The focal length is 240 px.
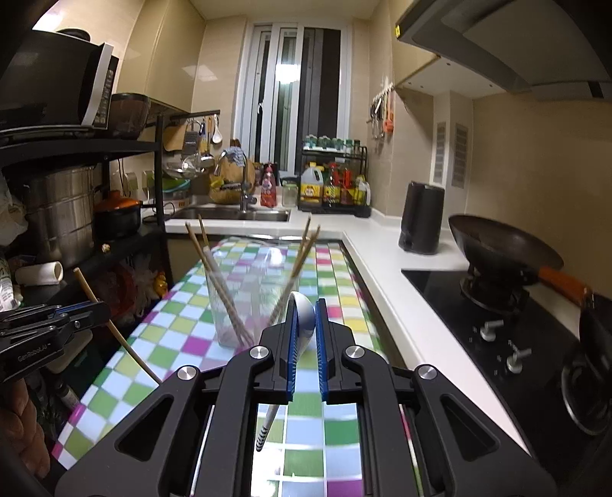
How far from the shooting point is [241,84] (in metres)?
1.29

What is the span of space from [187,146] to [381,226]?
1.34m

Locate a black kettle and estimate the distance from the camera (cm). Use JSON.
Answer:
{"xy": [420, 218], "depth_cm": 72.1}

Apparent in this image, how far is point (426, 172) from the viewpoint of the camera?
1001mm

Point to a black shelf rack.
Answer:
(77, 145)

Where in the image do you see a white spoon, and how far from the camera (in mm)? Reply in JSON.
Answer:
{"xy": [303, 317], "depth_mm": 117}

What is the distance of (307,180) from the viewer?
130.7 cm

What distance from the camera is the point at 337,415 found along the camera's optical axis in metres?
0.27

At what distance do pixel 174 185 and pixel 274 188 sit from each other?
0.63m

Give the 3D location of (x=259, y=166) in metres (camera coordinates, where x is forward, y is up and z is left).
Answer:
(1.443, 0.551, 0.303)

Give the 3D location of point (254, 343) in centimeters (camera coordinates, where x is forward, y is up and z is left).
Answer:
(38.5, -16.4, 8.9)

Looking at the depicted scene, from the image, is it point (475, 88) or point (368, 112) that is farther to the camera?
point (368, 112)

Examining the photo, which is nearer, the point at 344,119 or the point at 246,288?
the point at 246,288

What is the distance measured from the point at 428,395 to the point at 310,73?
178.6cm

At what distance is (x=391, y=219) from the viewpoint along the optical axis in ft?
3.54

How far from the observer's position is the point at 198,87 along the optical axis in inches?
47.63

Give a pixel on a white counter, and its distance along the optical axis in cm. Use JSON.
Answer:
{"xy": [405, 306], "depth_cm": 45.0}

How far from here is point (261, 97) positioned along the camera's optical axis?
1.38 m

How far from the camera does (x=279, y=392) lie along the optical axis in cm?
6.5

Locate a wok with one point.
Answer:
(504, 249)

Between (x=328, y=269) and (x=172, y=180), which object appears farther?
(x=172, y=180)

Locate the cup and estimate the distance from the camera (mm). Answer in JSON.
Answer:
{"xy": [249, 301], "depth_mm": 355}

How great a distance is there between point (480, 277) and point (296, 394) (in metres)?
0.51
